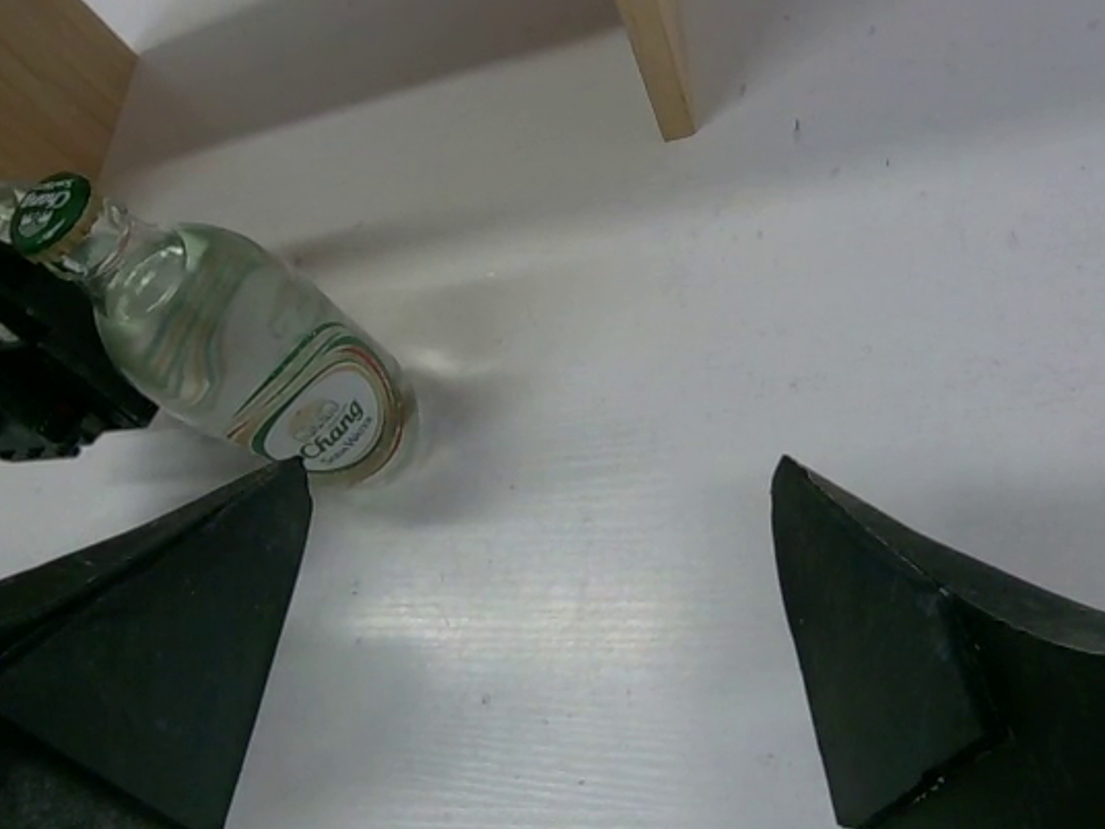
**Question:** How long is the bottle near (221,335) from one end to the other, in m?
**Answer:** ~0.168 meters

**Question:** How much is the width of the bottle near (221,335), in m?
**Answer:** ~0.061 meters

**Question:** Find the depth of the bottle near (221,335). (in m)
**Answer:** ~0.257 meters

